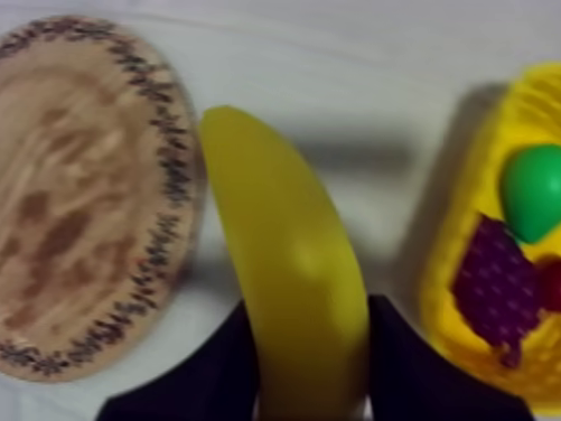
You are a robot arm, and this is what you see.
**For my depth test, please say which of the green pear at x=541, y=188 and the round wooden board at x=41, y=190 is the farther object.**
the round wooden board

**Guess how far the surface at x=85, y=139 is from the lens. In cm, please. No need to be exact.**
~32 cm

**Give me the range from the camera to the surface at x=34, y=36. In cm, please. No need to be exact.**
~32 cm

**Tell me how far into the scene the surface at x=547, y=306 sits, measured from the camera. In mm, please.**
~280 mm

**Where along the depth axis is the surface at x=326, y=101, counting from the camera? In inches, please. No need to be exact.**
~13 in

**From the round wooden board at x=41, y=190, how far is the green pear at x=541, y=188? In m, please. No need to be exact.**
~0.38 m

